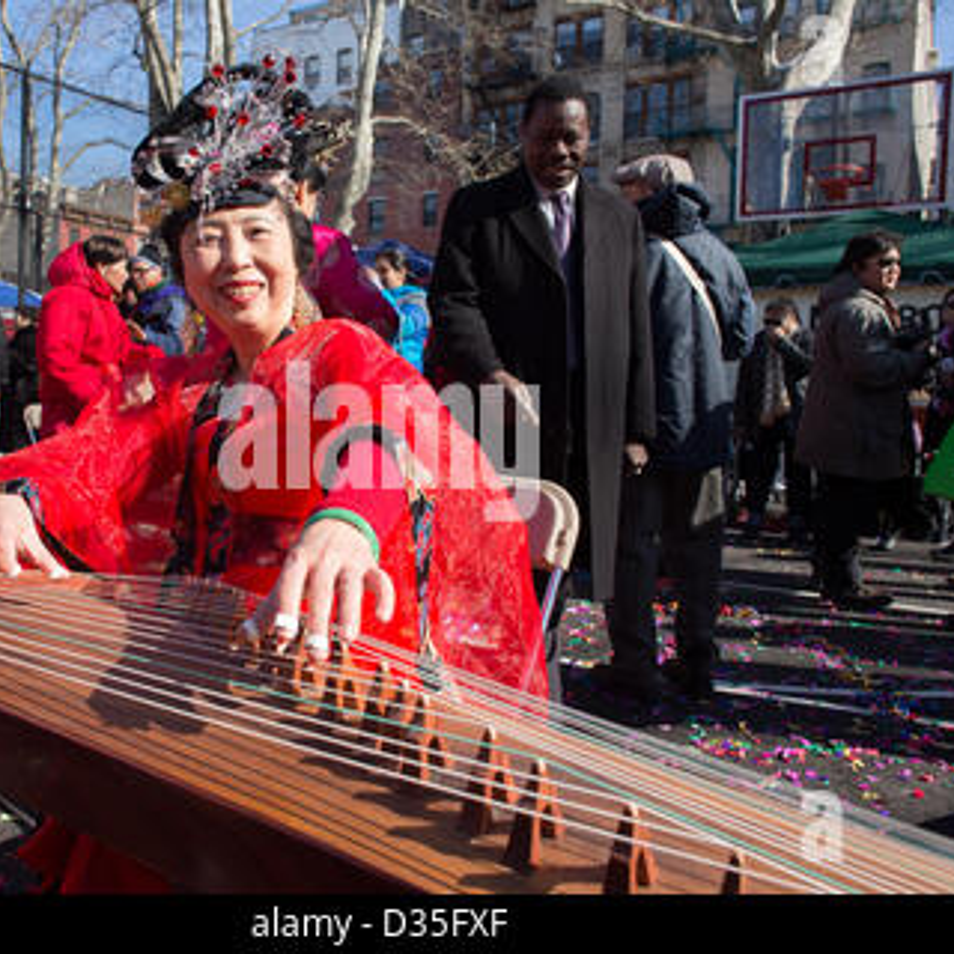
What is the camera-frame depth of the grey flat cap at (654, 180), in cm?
359.0
